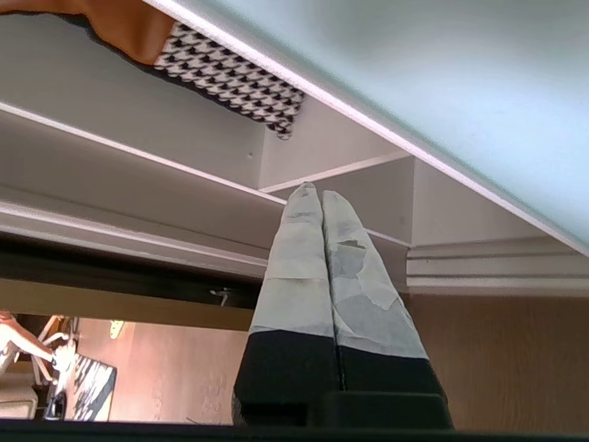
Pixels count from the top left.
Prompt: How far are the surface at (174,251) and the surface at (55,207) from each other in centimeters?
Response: 18.3

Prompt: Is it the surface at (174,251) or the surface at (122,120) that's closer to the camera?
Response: surface at (122,120)

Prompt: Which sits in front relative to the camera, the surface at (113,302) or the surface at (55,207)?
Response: surface at (55,207)

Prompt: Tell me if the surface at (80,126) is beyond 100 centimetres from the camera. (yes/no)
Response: No.

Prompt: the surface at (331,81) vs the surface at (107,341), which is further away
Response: surface at (107,341)

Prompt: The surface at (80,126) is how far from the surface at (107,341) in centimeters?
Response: 205.8

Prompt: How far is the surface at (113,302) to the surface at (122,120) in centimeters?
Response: 28.9

